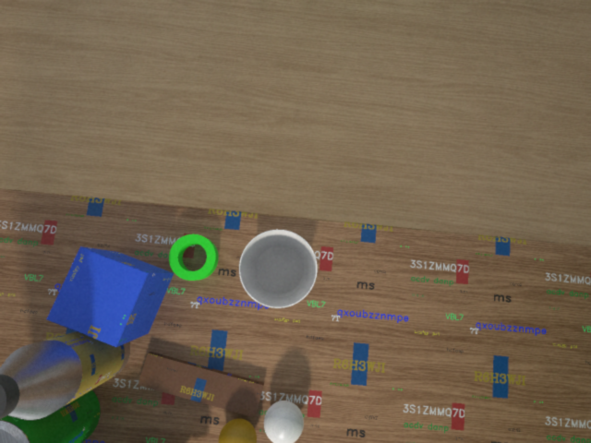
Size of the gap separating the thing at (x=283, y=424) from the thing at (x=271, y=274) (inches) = 4.2
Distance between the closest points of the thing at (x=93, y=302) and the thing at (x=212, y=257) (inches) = 0.2
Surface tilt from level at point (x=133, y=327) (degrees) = 90
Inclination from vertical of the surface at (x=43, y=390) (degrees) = 26
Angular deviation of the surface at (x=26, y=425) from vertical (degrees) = 0
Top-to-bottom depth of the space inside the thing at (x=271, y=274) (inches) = 3.6
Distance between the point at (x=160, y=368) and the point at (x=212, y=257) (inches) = 5.2
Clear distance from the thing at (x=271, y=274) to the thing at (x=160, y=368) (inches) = 3.7
